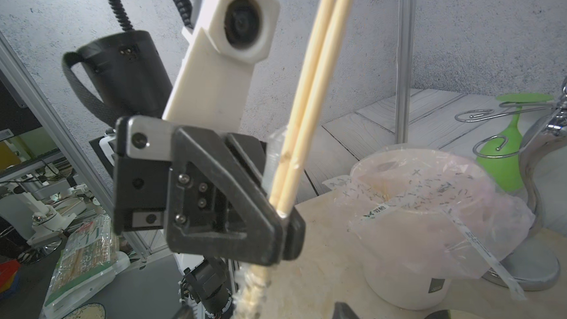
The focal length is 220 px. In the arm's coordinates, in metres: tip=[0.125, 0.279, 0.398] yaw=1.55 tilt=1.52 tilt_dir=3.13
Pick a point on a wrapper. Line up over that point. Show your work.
Wrapper: at (250, 300)
Going straight down, the gripper lands at: (266, 308)
Error right in the image ≈ -0.005 m
Error up in the image ≈ 0.001 m
Image right, in the arm's axes = (cos(yaw), sin(yaw)) = (cos(1.55), sin(1.55)) = (0.021, 1.000)
Image up, in the arm's axes = (-sin(yaw), cos(yaw)) = (-1.000, 0.021)
Move = error right · image right + error up · image up = -0.005 · (0.021, 1.000) + 0.001 · (-1.000, 0.021) = (-0.001, -0.005) m
New position = tip + move = (0.125, 0.279) + (-0.001, -0.005) = (0.124, 0.274) m
Distance to move = √((-0.001)² + (-0.005)²) = 0.005 m
Lined up already (within 0.02 m)? 0.005 < 0.02, so yes
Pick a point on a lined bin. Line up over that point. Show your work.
Lined bin: at (398, 290)
Going straight down, the gripper lands at: (266, 308)
Error right in the image ≈ 0.172 m
Error up in the image ≈ 0.211 m
Image right, in the arm's axes = (cos(yaw), sin(yaw)) = (cos(1.55), sin(1.55)) = (0.021, 1.000)
Image up, in the arm's axes = (-sin(yaw), cos(yaw)) = (-1.000, 0.021)
Move = error right · image right + error up · image up = 0.172 · (0.021, 1.000) + 0.211 · (-1.000, 0.021) = (-0.207, 0.176) m
New position = tip + move = (0.125, 0.279) + (-0.207, 0.176) = (-0.082, 0.455) m
Distance to move = √((-0.207)² + 0.176²) = 0.272 m
Lined up already (within 0.02 m)? 0.272 ≥ 0.02, so no
